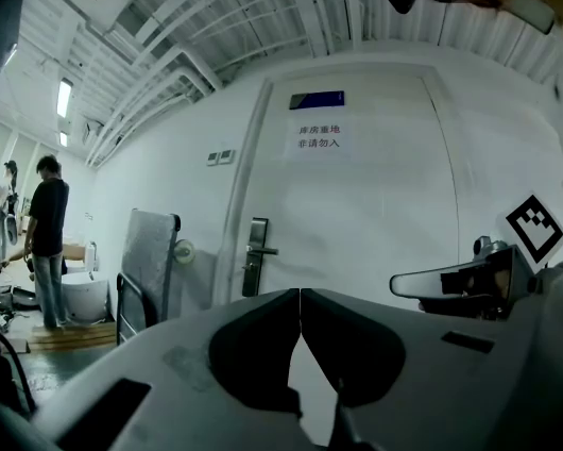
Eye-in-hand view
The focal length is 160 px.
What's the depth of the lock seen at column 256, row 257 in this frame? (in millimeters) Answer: About 635 millimeters.
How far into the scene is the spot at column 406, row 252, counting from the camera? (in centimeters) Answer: 46 centimeters or so.
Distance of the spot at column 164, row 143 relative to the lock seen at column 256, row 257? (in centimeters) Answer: I get 146 centimeters.
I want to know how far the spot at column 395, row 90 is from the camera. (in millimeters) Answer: 519 millimeters or so.
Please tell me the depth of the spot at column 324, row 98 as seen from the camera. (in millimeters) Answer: About 644 millimeters.
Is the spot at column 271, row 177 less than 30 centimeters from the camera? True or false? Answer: False
